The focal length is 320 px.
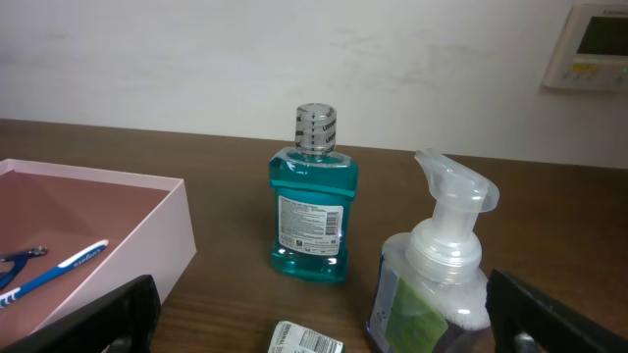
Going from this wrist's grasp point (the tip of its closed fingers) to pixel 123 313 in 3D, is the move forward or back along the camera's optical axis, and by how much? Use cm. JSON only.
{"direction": "back", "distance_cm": 1.7}

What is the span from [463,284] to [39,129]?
31.22 inches

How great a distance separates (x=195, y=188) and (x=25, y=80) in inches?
18.79

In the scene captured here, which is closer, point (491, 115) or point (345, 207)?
point (345, 207)

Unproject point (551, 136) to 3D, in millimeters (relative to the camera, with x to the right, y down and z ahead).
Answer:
(442, -71, 579)

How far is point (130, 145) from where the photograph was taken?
0.59 m

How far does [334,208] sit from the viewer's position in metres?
0.27

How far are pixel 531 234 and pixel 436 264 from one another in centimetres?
30.9

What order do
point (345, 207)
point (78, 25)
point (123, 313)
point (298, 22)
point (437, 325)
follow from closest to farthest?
point (123, 313) < point (437, 325) < point (345, 207) < point (298, 22) < point (78, 25)

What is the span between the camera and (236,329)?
0.893ft

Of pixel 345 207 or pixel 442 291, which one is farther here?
pixel 345 207

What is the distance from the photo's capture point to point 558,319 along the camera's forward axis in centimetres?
6.7

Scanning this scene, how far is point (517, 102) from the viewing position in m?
0.56

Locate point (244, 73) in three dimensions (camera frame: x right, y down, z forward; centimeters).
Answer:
(-12.1, -18.7, 57.9)

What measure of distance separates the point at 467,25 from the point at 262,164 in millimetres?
402

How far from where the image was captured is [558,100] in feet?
1.79

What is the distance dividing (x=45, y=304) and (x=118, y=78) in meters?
0.46

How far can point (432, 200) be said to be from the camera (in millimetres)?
467

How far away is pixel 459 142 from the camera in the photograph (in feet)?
1.99

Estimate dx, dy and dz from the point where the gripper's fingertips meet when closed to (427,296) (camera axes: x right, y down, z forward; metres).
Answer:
(0.070, 0.038, 0.095)

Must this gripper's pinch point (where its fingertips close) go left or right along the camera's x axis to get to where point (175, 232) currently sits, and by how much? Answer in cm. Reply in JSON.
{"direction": "left", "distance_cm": 12.7}

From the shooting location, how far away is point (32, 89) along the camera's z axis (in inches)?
24.99

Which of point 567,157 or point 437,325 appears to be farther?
point 567,157

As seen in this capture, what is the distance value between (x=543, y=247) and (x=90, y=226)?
53.4 cm

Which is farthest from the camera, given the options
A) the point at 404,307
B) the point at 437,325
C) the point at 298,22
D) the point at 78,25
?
the point at 78,25

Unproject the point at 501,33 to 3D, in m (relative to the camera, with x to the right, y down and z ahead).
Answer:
(0.306, -0.227, 0.506)

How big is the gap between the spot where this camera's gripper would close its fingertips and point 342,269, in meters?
0.23
